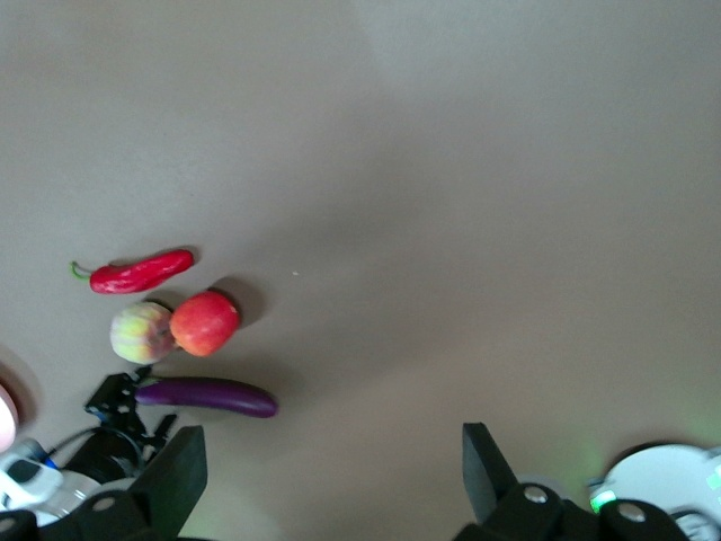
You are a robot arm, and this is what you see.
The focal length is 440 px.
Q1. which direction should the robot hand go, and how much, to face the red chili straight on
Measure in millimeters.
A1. left by 251 mm, up by 14 mm

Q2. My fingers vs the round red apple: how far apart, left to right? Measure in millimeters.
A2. left by 169 mm

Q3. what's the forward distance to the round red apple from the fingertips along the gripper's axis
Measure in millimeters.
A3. around 346 mm

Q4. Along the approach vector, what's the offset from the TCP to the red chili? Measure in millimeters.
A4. around 366 mm

